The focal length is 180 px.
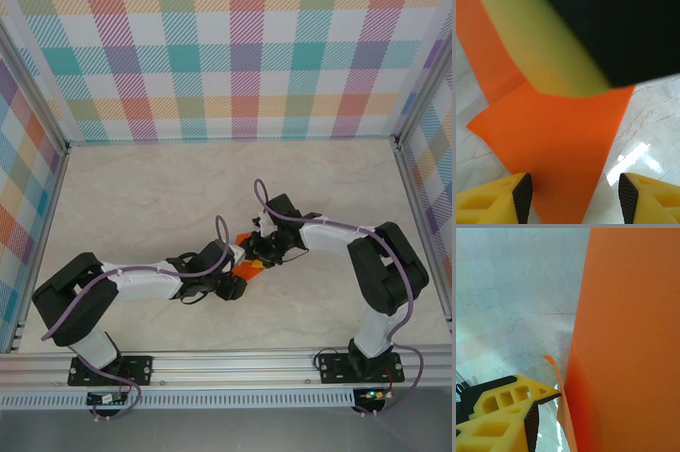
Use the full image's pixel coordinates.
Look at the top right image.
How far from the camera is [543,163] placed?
105mm

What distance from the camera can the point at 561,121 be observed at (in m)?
0.109

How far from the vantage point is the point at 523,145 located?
0.103 metres

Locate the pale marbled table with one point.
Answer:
(674,140)

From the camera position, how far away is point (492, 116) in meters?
0.102

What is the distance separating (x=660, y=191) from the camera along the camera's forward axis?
68 mm

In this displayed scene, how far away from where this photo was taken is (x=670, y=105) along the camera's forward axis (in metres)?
0.126

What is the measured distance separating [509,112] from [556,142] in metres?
0.031

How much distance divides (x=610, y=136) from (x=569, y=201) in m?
0.046

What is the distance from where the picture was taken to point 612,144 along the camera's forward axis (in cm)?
11.5

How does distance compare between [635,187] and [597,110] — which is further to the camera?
[597,110]

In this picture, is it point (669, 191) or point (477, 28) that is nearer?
point (669, 191)

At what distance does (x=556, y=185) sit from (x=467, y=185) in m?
0.047

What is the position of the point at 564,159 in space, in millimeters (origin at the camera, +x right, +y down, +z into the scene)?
(-2, 28, 108)

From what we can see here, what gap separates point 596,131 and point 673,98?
0.206 feet

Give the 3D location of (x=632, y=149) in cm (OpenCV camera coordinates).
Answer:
(4.2, 2.5, 11.7)

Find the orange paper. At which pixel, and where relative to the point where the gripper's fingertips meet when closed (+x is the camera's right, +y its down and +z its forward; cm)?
[553,140], offset (-1.2, -1.9, 1.5)

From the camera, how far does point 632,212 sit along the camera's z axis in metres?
0.074

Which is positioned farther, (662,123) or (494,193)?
(662,123)
